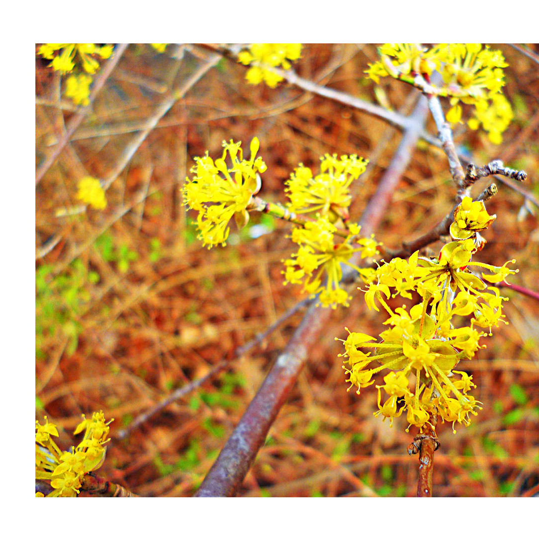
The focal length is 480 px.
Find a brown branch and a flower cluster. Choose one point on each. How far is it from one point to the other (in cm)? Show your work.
Brown branch: pixel (296, 349), depth ≈ 14.5 cm
Flower cluster: pixel (430, 327), depth ≈ 8.6 cm
Offset in the image plane ≈ 3.3 cm
Depth offset = 14.5 − 8.6 = 5.9 cm
Distance = √(offset in the image plane² + depth offset²) = √(3.3² + 5.9²) = 6.8 cm
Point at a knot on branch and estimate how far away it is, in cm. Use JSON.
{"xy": [492, 170], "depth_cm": 8.5}
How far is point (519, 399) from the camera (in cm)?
20.1
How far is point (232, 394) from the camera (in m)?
0.21
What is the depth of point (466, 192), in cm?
9.2
